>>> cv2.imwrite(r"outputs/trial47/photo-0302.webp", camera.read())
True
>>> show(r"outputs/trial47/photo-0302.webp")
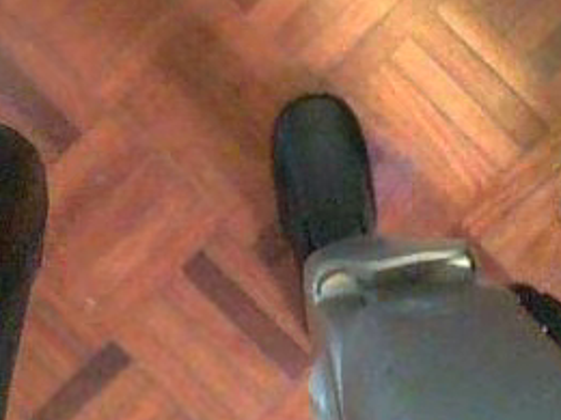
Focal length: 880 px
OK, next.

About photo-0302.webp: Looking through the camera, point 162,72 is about 64.0 centimeters away.
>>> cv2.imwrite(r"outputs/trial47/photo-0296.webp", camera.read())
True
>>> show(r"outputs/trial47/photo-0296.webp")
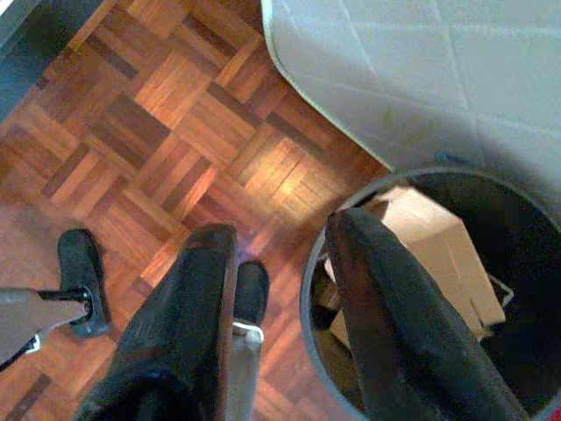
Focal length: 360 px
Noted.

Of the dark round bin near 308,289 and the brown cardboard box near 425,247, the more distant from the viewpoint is the brown cardboard box.
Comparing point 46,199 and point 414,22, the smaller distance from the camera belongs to point 414,22.
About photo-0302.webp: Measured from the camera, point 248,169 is 65.3 centimeters away.
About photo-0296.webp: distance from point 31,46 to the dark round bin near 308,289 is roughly 65.0 centimeters
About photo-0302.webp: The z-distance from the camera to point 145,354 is 67.2 centimeters.
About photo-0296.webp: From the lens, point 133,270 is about 66.2 centimeters away.
